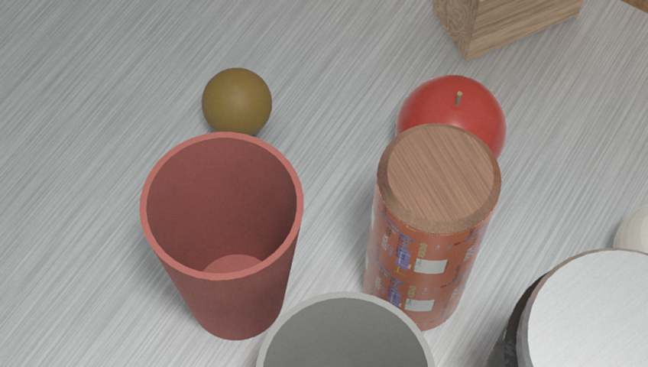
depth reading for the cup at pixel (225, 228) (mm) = 537
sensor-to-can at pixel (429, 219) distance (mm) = 429
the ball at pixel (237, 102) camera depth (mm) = 566
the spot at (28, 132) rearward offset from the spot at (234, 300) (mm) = 128
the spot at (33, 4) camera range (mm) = 638
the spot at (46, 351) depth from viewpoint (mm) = 540
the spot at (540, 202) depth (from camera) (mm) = 583
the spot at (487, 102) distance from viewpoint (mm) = 551
